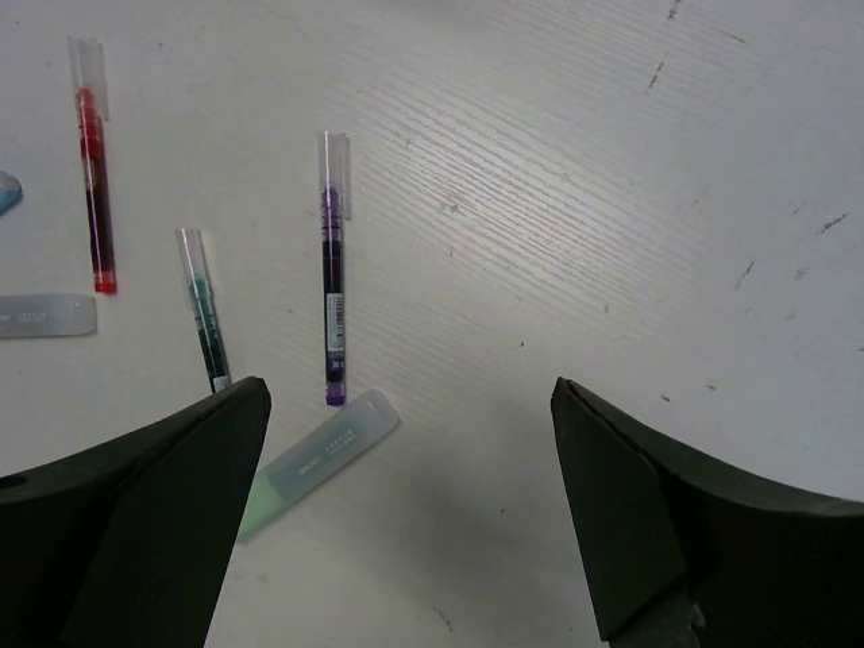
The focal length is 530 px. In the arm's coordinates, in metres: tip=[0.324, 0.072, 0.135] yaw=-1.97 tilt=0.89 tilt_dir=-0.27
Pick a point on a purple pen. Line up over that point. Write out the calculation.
Purple pen: pixel (331, 142)
Where the gripper would land: (457, 363)
Error right in the image: about -0.066 m
Error up in the image: about 0.113 m
Image right, in the arm's axes = (cos(yaw), sin(yaw)) = (cos(-1.97), sin(-1.97)) = (-0.389, -0.921)
Image up, in the arm's axes = (-sin(yaw), cos(yaw)) = (0.921, -0.389)
Move = error right * image right + error up * image up = -0.066 * (-0.389, -0.921) + 0.113 * (0.921, -0.389) = (0.130, 0.017) m
Target = tip + move = (0.324, 0.072) + (0.130, 0.017) = (0.454, 0.089) m
Distance to move = sqrt(0.130^2 + 0.017^2) = 0.131 m
Lined up to begin with (within 0.02 m)? 0.131 >= 0.02, so no
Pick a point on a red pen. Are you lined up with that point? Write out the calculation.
Red pen: pixel (85, 50)
Where the gripper would land: (457, 363)
Error right in the image: about -0.211 m
Error up in the image: about 0.171 m
Image right, in the arm's axes = (cos(yaw), sin(yaw)) = (cos(-1.97), sin(-1.97)) = (-0.389, -0.921)
Image up, in the arm's axes = (-sin(yaw), cos(yaw)) = (0.921, -0.389)
Move = error right * image right + error up * image up = -0.211 * (-0.389, -0.921) + 0.171 * (0.921, -0.389) = (0.240, 0.128) m
Target = tip + move = (0.324, 0.072) + (0.240, 0.128) = (0.564, 0.200) m
Distance to move = sqrt(0.240^2 + 0.128^2) = 0.272 m
Lined up (within 0.02 m)? 0.272 >= 0.02, so no
